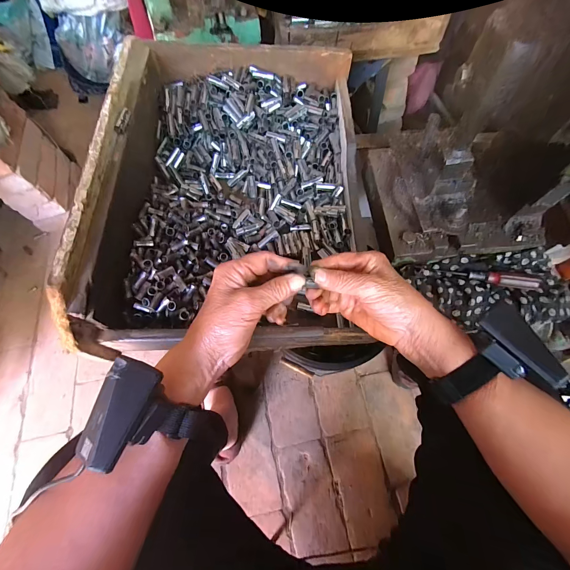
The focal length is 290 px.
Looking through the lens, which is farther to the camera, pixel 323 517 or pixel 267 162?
pixel 323 517

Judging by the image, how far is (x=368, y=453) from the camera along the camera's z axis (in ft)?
2.19

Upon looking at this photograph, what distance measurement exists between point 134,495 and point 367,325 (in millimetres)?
247

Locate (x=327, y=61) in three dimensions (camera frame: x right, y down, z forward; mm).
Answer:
(73, -383, 497)

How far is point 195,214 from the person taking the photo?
0.44 meters

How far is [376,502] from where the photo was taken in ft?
2.08

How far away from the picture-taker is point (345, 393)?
0.72m

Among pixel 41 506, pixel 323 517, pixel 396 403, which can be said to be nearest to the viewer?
pixel 41 506

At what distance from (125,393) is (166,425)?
47mm

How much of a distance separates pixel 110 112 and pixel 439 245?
1.568 ft

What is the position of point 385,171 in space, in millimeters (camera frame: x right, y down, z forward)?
(161, -182, 466)

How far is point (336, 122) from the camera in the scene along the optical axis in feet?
1.66

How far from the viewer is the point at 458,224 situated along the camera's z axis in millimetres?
393

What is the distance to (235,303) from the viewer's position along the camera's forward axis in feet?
0.81

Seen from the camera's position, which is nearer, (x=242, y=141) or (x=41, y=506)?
(x=41, y=506)

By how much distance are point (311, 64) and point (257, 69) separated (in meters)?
0.09

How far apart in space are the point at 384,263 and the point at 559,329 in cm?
69.9

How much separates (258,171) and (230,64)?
0.19m

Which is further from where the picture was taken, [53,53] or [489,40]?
[53,53]

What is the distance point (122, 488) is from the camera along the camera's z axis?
0.689ft

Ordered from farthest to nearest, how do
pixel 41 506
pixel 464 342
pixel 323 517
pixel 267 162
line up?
pixel 323 517 > pixel 267 162 > pixel 464 342 > pixel 41 506

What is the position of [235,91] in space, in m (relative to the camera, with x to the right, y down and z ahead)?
(-0.084, -0.329, 0.493)

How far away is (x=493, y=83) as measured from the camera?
0.898 feet
